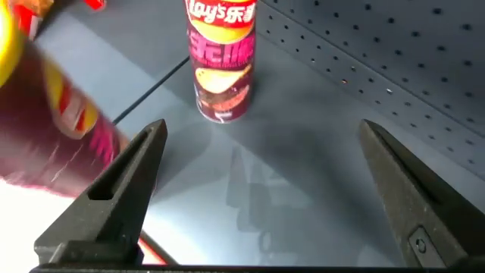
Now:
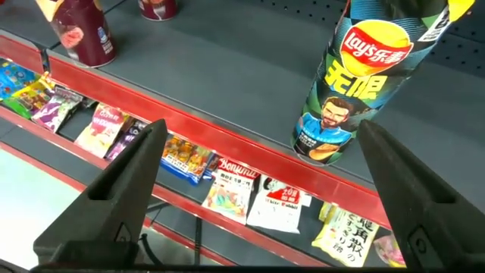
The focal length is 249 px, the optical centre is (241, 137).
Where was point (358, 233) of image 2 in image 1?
out of view
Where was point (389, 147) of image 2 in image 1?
on the gripper
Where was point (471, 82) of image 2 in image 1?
out of view
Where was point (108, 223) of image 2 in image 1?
on the gripper
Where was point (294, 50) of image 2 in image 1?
hidden
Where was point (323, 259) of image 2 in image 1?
out of view
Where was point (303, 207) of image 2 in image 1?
out of view
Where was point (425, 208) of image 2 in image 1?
on the gripper
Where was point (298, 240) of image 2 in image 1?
out of view
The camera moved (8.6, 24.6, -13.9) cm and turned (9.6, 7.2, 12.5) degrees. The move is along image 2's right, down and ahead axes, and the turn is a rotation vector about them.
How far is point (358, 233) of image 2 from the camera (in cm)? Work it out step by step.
Match in image 1: out of view, so can't triangulate
Depth by eye ≈ 64.5 cm
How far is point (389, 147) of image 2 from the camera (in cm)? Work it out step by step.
Match in image 1: it moves with the camera, so can't triangulate
Depth by eye ≈ 10.4 cm
